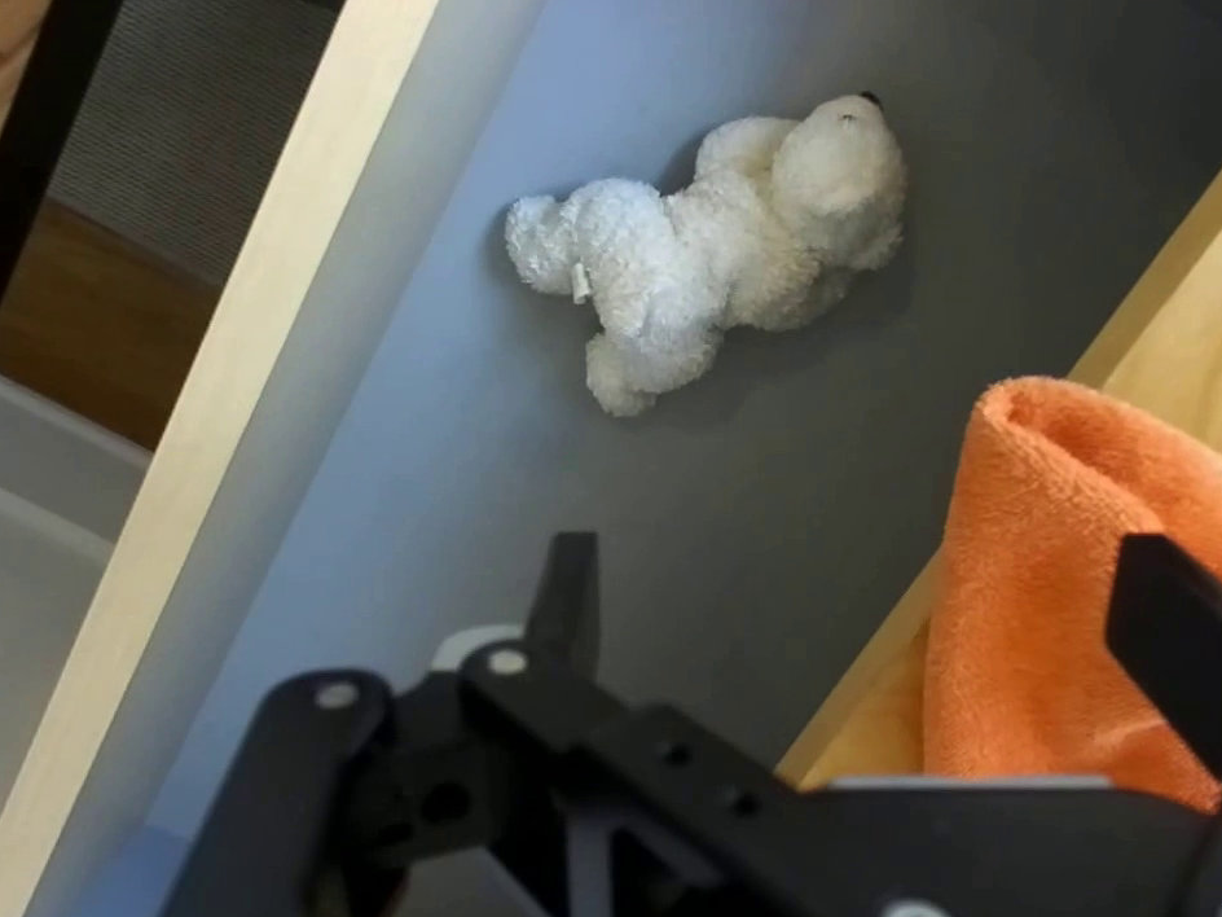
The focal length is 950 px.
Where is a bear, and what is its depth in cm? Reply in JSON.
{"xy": [728, 248], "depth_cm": 43.0}
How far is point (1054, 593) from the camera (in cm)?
25.0
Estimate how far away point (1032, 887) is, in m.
0.083
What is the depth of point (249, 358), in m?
0.337
